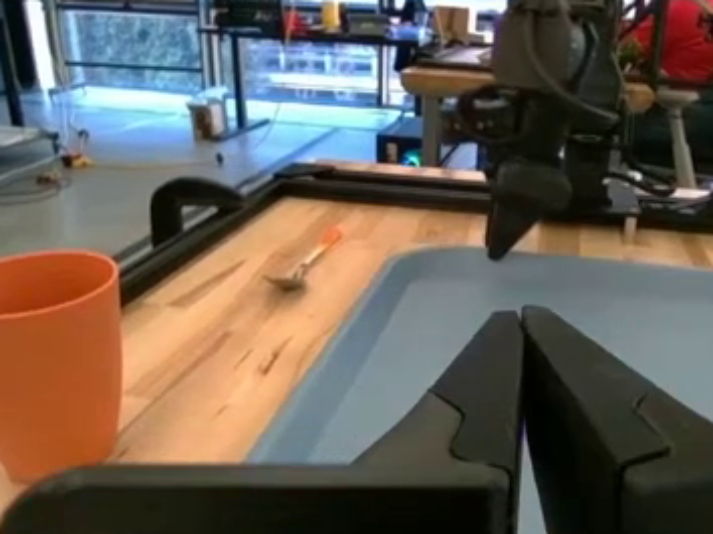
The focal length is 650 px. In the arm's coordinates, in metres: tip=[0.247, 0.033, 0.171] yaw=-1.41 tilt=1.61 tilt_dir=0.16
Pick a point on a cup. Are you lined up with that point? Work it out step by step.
Cup: at (29, 335)
Spot straight below the gripper: below the picture
Error right in the picture ≈ -0.205 m
Error up in the picture ≈ 0.170 m
Picture right, in the arm's axes = (cos(yaw), sin(yaw)) = (cos(-1.41), sin(-1.41)) = (0.160, -0.987)
Picture up, in the arm's axes = (-sin(yaw), cos(yaw)) = (0.987, 0.160)
Move = error right × picture right + error up × picture up = -0.205 × (0.160, -0.987) + 0.170 × (0.987, 0.160) = (0.135, 0.230) m
Target = tip + move = (0.247, 0.033) + (0.135, 0.230) = (0.382, 0.263) m
Distance to move = √(0.135² + 0.230²) = 0.267 m
Lined up (within 0.02 m)? 0.267 ≥ 0.02, so no
